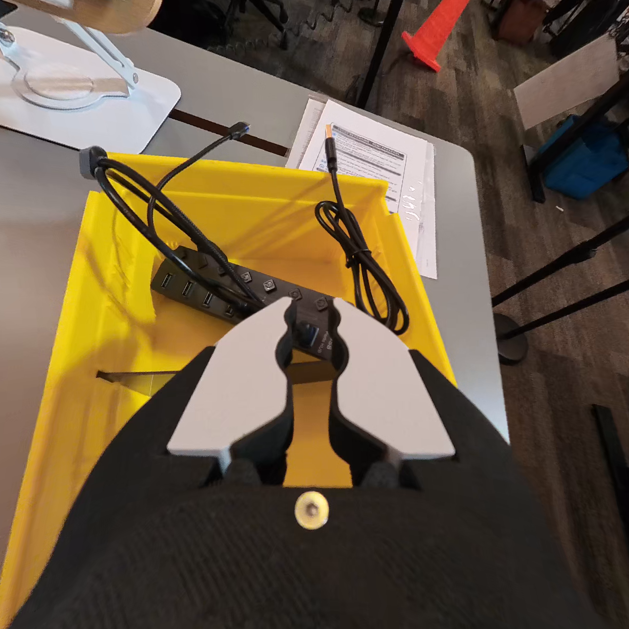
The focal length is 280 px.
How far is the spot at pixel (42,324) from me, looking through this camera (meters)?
Approximately 0.227 meters
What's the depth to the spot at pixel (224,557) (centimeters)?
Approximately 4.4 centimeters
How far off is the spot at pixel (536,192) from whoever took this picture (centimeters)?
Approximately 181.9 centimeters
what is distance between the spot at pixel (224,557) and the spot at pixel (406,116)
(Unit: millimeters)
Approximately 2381 millimeters
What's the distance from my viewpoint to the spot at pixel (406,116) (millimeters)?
Approximately 1886 millimeters
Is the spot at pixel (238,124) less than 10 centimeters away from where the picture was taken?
No
